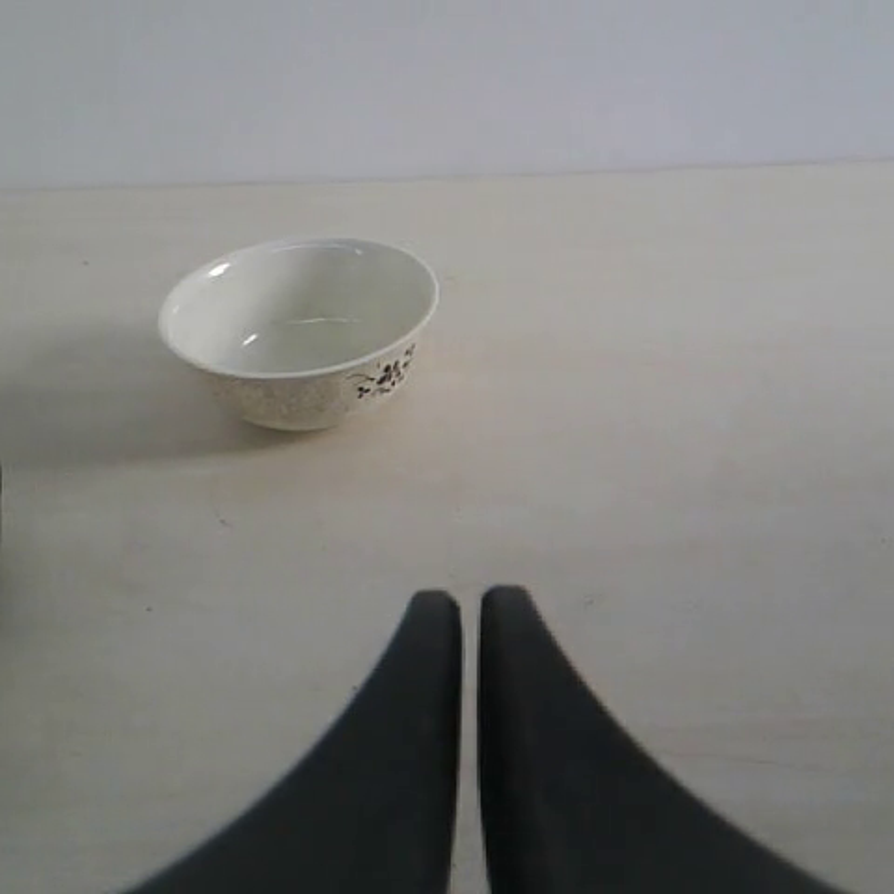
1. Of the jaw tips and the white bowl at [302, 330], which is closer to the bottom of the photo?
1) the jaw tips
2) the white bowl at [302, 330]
1
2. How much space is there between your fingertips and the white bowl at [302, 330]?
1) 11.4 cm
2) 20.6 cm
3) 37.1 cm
3
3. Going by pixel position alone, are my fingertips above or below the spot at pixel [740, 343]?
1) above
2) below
2
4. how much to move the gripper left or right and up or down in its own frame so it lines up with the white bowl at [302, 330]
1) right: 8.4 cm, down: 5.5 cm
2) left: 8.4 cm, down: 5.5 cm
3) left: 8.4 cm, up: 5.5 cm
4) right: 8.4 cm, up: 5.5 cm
2
